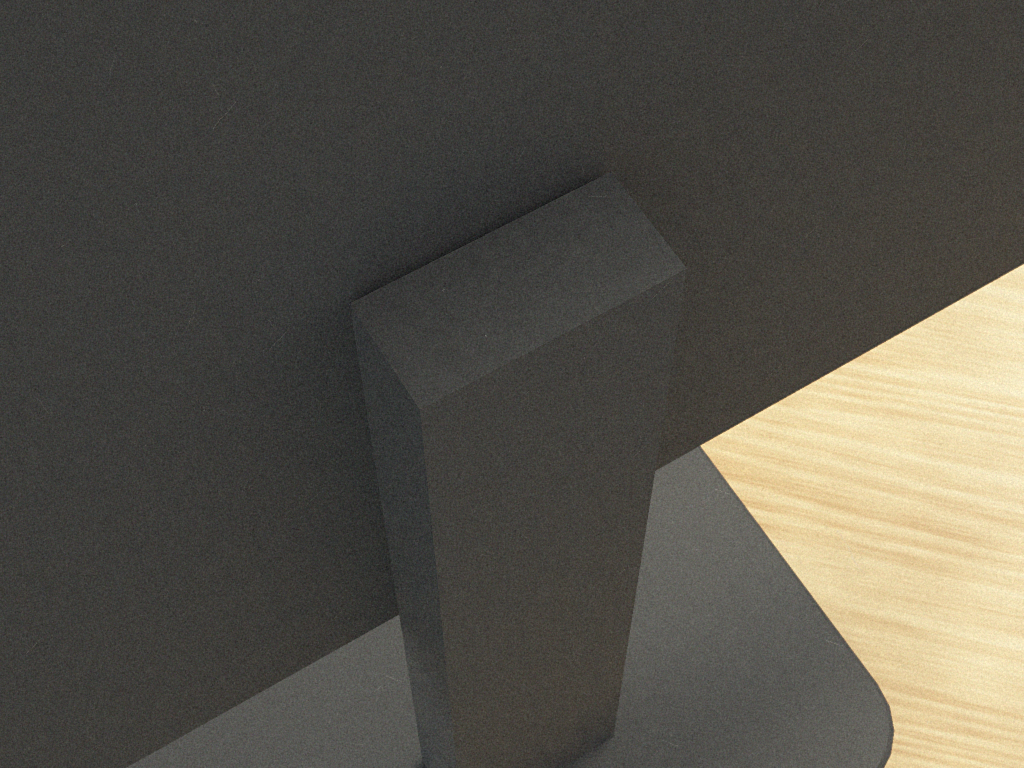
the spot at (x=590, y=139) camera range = 31.0 centimeters
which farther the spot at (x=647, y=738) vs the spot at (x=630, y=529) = the spot at (x=647, y=738)
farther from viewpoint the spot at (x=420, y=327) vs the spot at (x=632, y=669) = the spot at (x=632, y=669)
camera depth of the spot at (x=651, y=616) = 56.4 centimeters
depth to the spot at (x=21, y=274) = 25.2 centimeters
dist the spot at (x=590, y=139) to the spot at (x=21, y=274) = 10.7 centimeters
